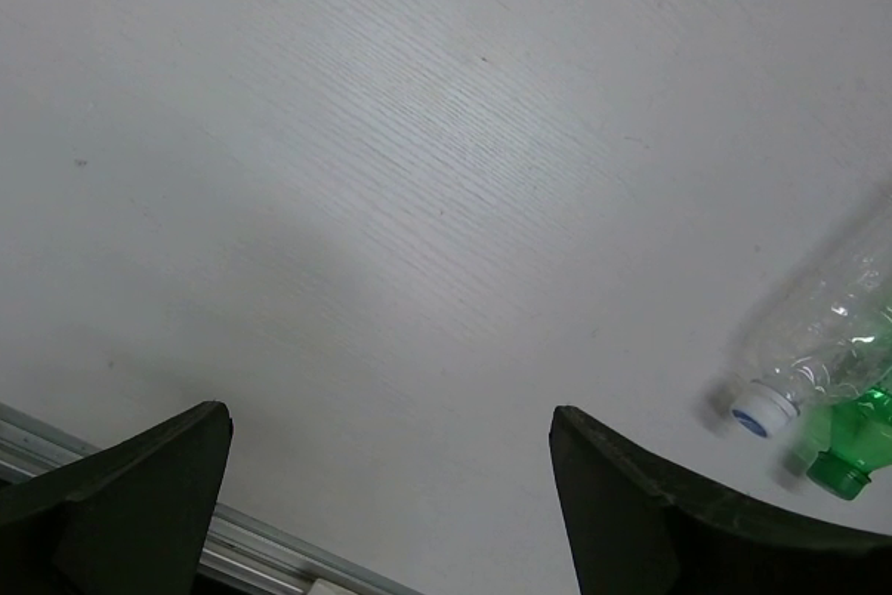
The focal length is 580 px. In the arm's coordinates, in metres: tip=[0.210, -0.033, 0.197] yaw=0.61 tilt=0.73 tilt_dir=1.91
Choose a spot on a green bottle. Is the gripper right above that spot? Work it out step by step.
Green bottle: at (857, 450)
Where the gripper would land: (326, 322)
Gap right in the picture ≈ 0.335 m
Gap up in the picture ≈ -0.089 m
Picture right, in the arm's axes = (cos(yaw), sin(yaw)) = (cos(0.61), sin(0.61)) = (0.820, 0.573)
Picture up, in the arm's axes = (-sin(yaw), cos(yaw)) = (-0.573, 0.820)
Move = gap right * picture right + gap up * picture up = 0.335 * (0.820, 0.573) + (-0.089) * (-0.573, 0.820) = (0.326, 0.119) m
Goal = tip + move = (0.210, -0.033) + (0.326, 0.119) = (0.536, 0.086) m
Length of the move = sqrt(0.326^2 + 0.119^2) = 0.347 m
Lined up (within 0.02 m)? 0.347 >= 0.02, so no
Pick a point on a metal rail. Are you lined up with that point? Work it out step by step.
Metal rail: at (249, 554)
Where the gripper would land: (326, 322)
Gap right in the picture ≈ -0.050 m
Gap up in the picture ≈ -0.142 m
Picture right, in the arm's axes = (cos(yaw), sin(yaw)) = (cos(0.61), sin(0.61)) = (0.820, 0.573)
Picture up, in the arm's axes = (-sin(yaw), cos(yaw)) = (-0.573, 0.820)
Move = gap right * picture right + gap up * picture up = -0.050 * (0.820, 0.573) + (-0.142) * (-0.573, 0.820) = (0.040, -0.145) m
Goal = tip + move = (0.210, -0.033) + (0.040, -0.145) = (0.250, -0.178) m
Length of the move = sqrt(0.040^2 + (-0.145)^2) = 0.150 m
Lined up (within 0.02 m)? 0.150 >= 0.02, so no
